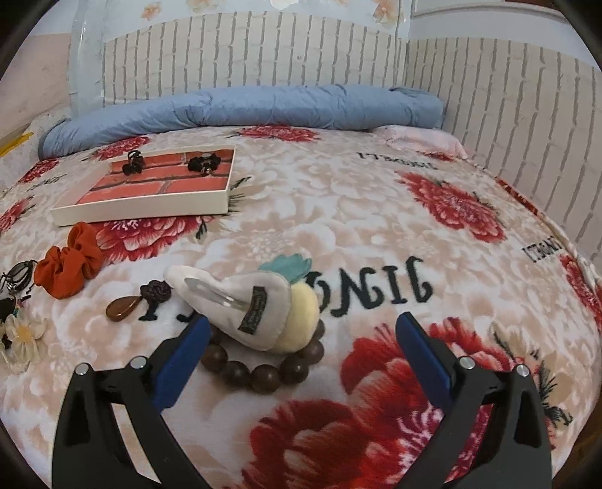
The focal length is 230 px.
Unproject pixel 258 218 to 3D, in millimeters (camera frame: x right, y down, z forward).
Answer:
(-55, -36, 293)

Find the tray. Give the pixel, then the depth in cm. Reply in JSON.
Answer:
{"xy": [143, 212], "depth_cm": 26.2}

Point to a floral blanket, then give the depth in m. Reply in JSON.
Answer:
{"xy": [376, 225], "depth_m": 0.300}

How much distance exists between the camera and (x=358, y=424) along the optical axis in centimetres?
10.8

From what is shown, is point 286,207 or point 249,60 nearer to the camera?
point 286,207

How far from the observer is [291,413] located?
11.6 cm

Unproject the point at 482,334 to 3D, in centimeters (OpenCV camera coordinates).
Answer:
(17.7, 8.6, 16.2)

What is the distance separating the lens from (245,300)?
0.157m

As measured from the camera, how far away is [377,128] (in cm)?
82.1

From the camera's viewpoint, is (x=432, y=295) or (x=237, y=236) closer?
(x=432, y=295)

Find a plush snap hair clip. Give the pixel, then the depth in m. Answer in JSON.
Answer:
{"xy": [245, 301], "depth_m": 0.157}

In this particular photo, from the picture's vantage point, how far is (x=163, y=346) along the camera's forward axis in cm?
7.5

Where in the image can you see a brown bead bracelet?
(263, 372)

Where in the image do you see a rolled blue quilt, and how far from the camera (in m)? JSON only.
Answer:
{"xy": [245, 109], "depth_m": 0.731}

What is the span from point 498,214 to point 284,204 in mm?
530

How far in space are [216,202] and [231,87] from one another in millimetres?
856

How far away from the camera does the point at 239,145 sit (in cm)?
53.9

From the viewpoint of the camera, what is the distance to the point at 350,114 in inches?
30.83

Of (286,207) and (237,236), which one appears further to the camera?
(286,207)

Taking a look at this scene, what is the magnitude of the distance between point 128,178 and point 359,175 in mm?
479

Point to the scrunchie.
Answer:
(69,263)

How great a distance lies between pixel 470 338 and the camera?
16.1cm

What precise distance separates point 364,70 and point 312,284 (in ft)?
4.567
